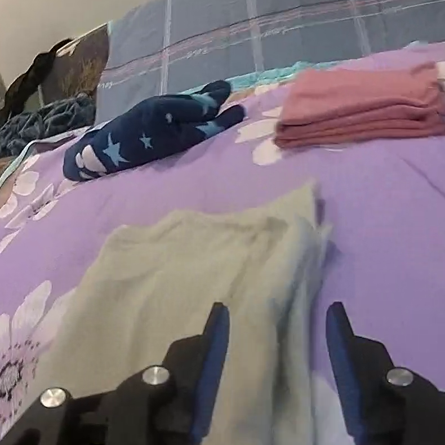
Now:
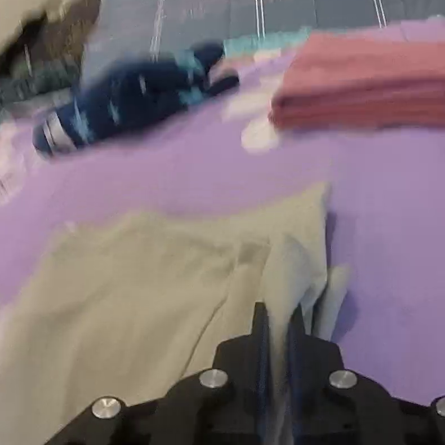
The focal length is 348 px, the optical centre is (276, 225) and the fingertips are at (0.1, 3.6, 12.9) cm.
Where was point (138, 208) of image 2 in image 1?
[179, 208]
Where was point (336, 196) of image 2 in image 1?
[323, 189]
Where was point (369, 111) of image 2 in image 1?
[347, 130]
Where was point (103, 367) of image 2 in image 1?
[161, 323]
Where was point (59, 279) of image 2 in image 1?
[118, 262]
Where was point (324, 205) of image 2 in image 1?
[315, 196]
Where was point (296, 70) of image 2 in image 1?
[291, 103]
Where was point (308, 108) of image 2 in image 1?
[303, 132]
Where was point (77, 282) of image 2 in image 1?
[135, 262]
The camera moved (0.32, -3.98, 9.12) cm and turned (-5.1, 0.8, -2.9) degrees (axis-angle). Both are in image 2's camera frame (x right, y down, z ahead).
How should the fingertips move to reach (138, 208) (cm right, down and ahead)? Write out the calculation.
Same point in image 1: (179, 208)
Lens distortion: too large to triangulate
Depth ≈ 26.8 cm
Right of the camera ≈ -11.2 cm
Down from the camera ≈ -1.3 cm
From the fingertips = (right, down, depth) - fingertips = (-11.2, -1.3, 26.8) - (0.1, 3.6, 12.9) = (-11.3, -4.9, 13.9) cm
Is that point where the fingertips would close? no
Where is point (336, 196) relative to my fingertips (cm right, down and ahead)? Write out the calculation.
Same point in image 1: (323, 189)
Lens distortion: small
Corrected for the turn = (323, 189) rotated by (5.1, -0.8, 2.9) degrees = (321, 160)
Shift in y = 160 - 196 = -36 px
Pixels from centre = 160 - 225 = -65 px
Depth = (focal length × move down - pixels from centre × move ahead) / shift = (348 × (-3.98) - (-65) × 9.12) / (-36) = (-1385.04 - (-592.8)) / (-36) = -792.24 / (-36) = 22.0 cm
Right of the camera = (x - centre x) × depth / focal length = (336 - 276) × 22.0 / 348 = 3.8 cm
Down from the camera = (y - centre y) × depth / focal length = (196 - 225) × 22.0 / 348 = -1.8 cm
From the fingertips = (right, down, depth) - fingertips = (3.8, -1.8, 22.0) - (0.1, 3.6, 12.9) = (3.7, -5.4, 9.1) cm
Is that point where the fingertips would close? no
